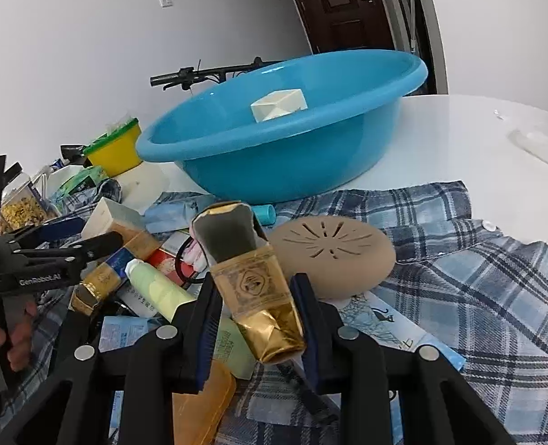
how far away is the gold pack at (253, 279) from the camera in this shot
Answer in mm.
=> 92mm
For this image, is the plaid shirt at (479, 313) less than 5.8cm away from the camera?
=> no
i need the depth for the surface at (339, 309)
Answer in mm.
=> 137mm
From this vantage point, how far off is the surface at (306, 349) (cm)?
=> 8.0cm
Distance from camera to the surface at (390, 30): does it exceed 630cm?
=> no
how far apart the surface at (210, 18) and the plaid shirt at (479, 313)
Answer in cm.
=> 186.8cm
